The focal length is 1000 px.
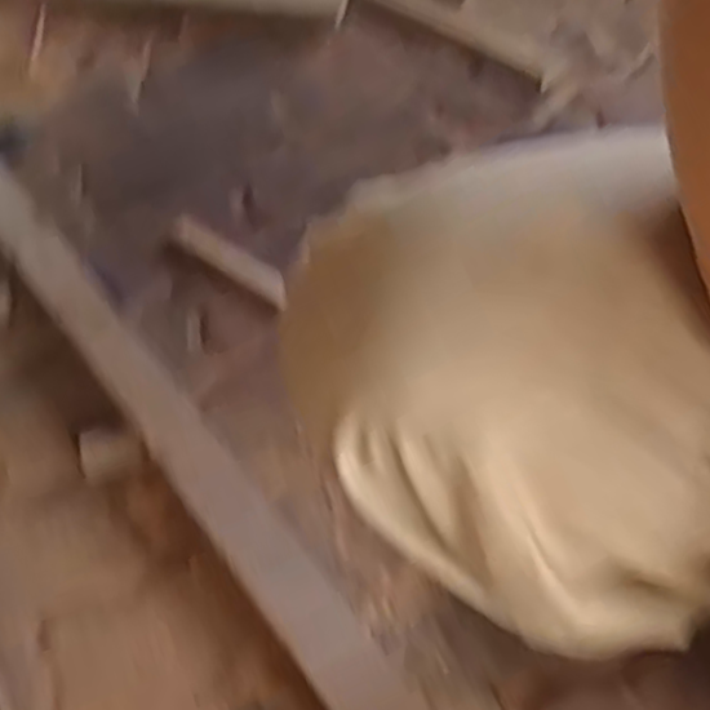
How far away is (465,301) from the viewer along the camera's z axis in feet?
0.968

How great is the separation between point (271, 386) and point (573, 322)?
509mm

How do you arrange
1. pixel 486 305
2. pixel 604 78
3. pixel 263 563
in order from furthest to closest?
pixel 604 78 > pixel 263 563 > pixel 486 305

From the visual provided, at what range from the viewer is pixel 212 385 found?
0.783 m

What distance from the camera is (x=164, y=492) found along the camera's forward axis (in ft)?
2.352

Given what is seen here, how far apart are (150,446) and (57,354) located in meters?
0.135

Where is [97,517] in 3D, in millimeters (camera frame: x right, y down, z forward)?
(-185, 116, 725)

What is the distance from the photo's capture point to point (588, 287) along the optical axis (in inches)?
11.83

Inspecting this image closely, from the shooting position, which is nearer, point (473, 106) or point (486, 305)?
point (486, 305)

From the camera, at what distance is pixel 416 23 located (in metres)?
1.088

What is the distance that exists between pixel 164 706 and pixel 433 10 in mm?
788

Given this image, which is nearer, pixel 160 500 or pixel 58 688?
pixel 58 688

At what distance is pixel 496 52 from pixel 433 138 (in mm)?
161

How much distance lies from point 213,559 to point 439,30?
656 mm

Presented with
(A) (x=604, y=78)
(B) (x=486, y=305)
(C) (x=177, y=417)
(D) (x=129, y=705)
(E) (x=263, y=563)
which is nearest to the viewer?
(B) (x=486, y=305)

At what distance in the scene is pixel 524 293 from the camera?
0.966 ft

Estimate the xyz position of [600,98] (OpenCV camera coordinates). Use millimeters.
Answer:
(246, -256, 997)

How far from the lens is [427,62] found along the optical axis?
3.474ft

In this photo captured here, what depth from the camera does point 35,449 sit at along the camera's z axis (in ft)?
2.437

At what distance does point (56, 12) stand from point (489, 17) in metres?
0.467

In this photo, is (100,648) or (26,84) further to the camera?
(26,84)

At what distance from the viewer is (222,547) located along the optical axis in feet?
2.284

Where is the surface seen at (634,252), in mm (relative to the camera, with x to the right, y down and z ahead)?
(86, -32, 311)
